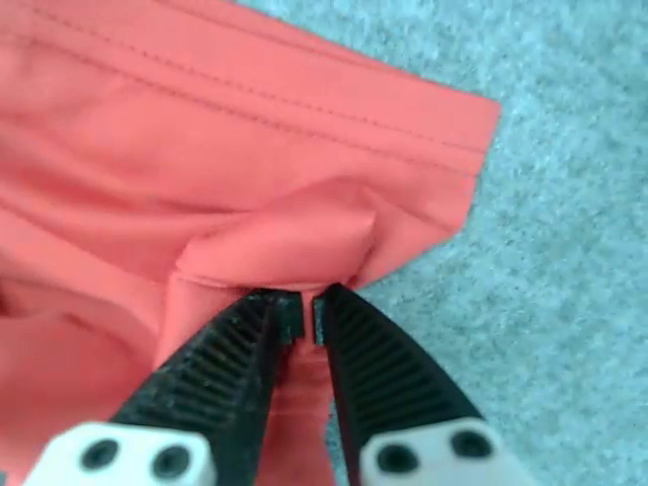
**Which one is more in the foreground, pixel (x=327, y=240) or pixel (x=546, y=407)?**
pixel (x=327, y=240)

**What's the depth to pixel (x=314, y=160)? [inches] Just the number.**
4.5

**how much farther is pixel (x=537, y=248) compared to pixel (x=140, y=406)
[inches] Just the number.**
1.6

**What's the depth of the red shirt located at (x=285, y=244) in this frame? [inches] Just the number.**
4.5

